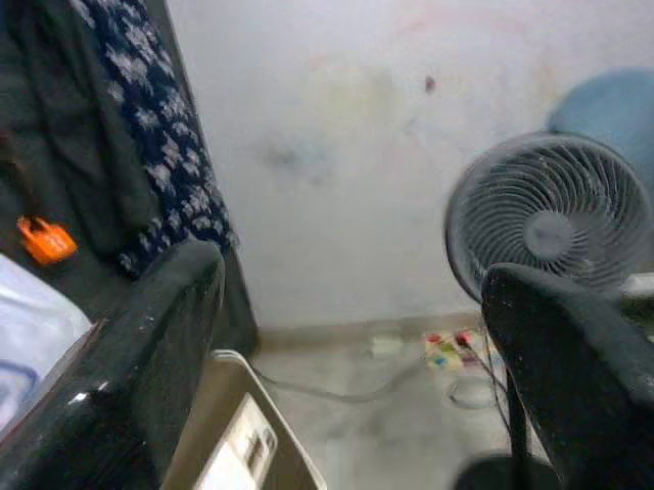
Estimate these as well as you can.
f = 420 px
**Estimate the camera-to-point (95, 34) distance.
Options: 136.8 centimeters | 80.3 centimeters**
80.3 centimeters

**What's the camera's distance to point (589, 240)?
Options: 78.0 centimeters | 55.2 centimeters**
55.2 centimeters

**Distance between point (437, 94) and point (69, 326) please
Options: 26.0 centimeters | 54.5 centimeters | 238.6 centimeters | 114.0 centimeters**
114.0 centimeters

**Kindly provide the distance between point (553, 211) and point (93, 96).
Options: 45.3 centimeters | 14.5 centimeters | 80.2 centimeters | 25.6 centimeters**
80.2 centimeters

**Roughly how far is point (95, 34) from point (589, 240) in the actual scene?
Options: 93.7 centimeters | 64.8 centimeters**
93.7 centimeters

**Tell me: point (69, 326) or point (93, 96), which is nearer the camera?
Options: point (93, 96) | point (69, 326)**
point (69, 326)

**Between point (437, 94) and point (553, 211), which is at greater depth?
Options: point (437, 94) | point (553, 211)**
point (437, 94)

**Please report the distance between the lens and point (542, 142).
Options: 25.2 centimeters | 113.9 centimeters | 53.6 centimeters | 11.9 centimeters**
53.6 centimeters

